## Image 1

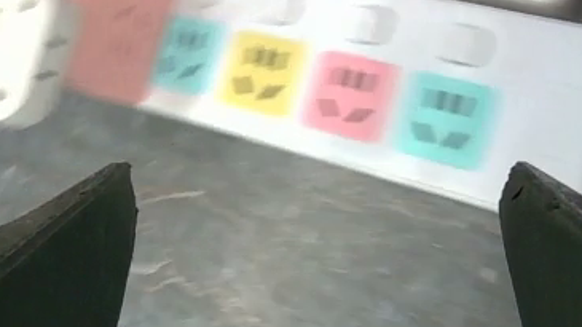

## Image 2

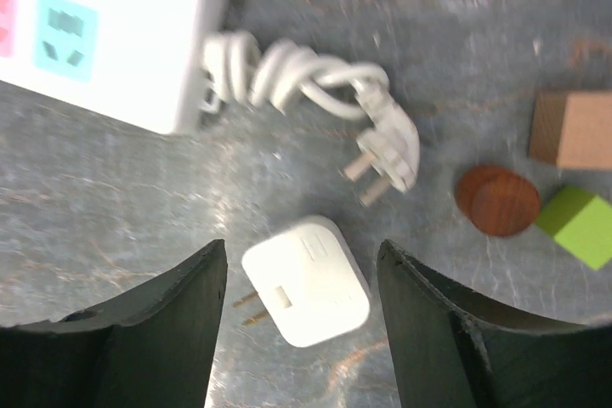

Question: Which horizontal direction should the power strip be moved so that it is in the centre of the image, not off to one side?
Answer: right

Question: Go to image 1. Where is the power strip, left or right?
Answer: right

